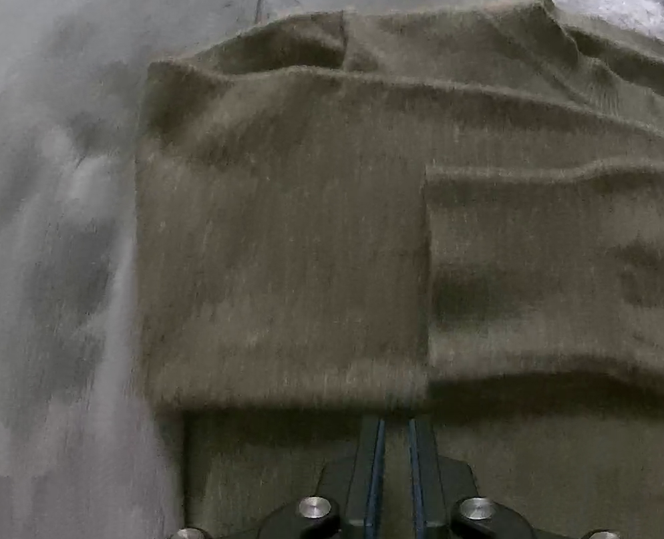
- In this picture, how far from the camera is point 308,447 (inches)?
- Approx. 4.9 inches.
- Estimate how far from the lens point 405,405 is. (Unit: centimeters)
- Approx. 12.4 centimeters.
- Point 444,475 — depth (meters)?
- Approx. 0.085 meters.
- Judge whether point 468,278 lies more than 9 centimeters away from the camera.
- Yes.
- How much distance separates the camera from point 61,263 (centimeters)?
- Approx. 15.8 centimeters.
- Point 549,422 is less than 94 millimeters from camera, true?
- No.
